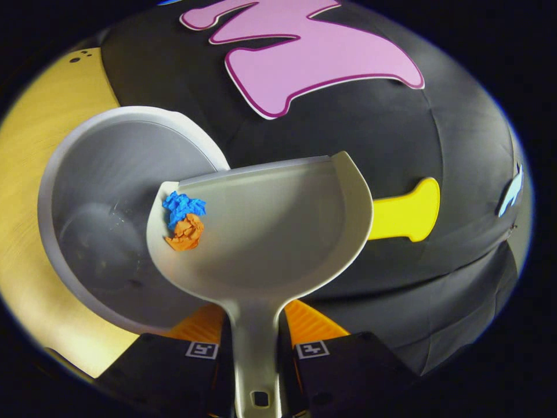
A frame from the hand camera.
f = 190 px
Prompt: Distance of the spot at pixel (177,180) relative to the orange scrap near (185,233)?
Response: Approx. 7.7 cm

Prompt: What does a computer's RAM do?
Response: Temporarily holds data in use

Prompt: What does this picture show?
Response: A pale dustpan holding two crumpled scraps, one blue and one orange, is held by a gripper near a round grey bin.

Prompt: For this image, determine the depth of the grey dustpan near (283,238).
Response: Approx. 16.9 cm

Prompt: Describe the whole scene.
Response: A wide-angle view looks down on a light grey dustpan with a blue and an orange crumpled scrap in it, next to a round grey bin. Behind them is a black surface with large pink and yellow shapes on it, and a tan surface is at the left. Orange gripper fingers and black-and-white square markers are visible near the bottom.

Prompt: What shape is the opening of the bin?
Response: Round

